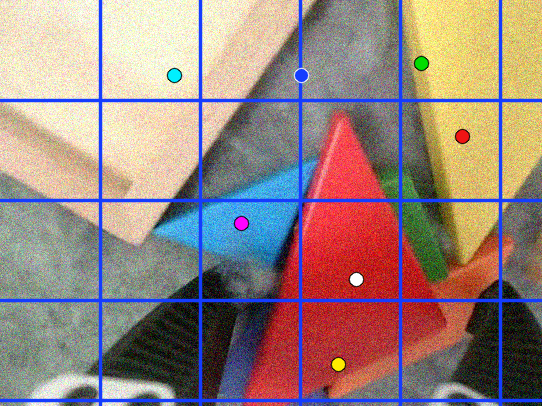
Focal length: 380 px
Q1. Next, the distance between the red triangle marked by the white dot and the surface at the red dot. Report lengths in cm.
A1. 5

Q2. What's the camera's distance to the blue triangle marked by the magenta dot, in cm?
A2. 10

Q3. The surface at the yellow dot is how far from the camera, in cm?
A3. 11

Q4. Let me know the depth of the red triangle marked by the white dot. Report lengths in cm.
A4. 10

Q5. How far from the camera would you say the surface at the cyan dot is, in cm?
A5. 9

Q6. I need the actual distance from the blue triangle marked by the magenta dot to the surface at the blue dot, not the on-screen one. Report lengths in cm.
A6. 4

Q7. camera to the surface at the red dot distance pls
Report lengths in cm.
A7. 10

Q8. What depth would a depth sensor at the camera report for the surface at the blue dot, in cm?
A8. 10

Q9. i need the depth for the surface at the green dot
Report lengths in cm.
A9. 10

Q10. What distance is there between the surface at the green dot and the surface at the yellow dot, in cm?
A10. 8

